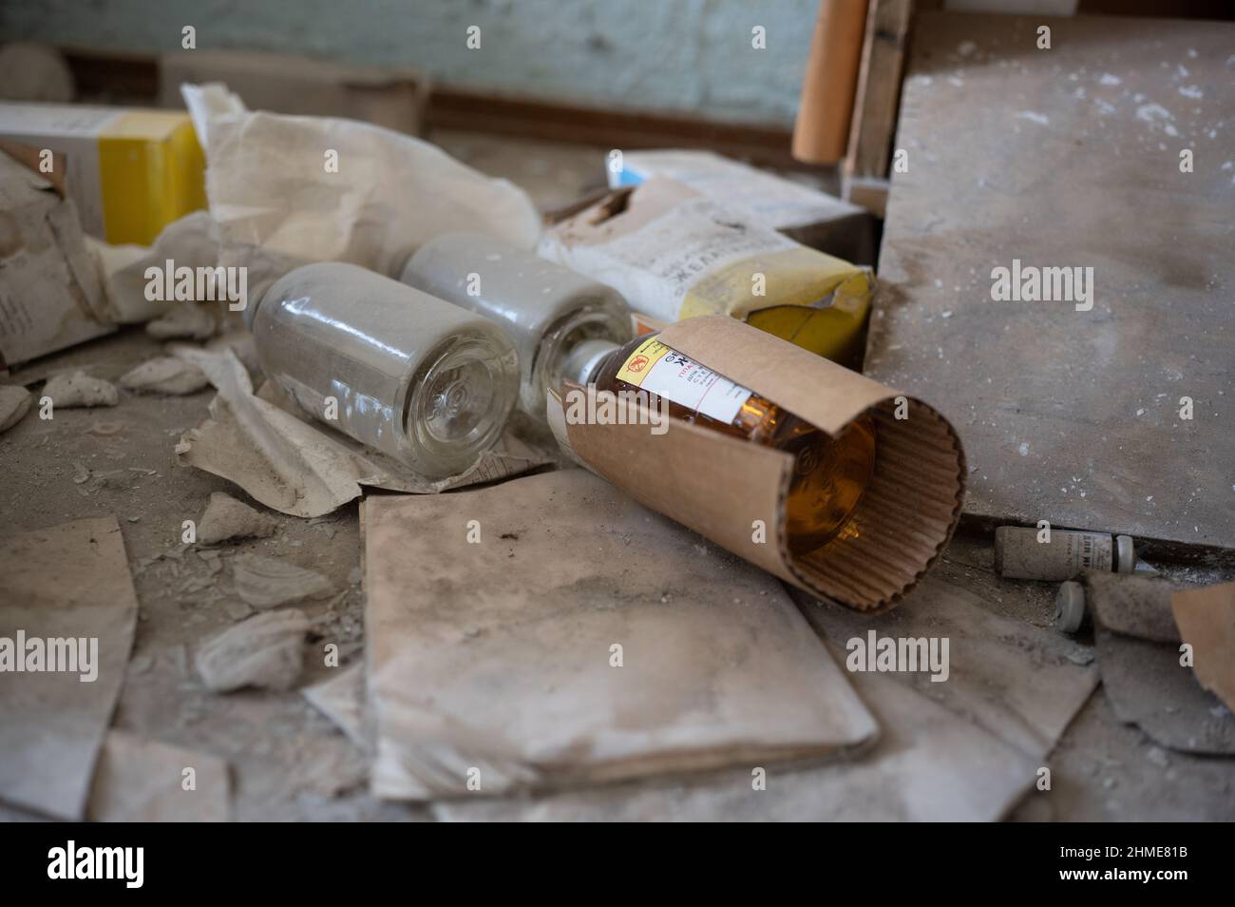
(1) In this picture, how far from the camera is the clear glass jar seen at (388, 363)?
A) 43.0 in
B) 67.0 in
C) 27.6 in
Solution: C)
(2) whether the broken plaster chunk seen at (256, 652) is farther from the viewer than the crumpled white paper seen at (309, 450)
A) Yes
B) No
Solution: B)
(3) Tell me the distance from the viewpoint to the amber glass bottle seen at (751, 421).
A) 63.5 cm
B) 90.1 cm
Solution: A)
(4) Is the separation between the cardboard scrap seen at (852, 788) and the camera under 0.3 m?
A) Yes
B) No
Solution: B)
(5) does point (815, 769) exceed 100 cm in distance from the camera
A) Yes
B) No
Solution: B)
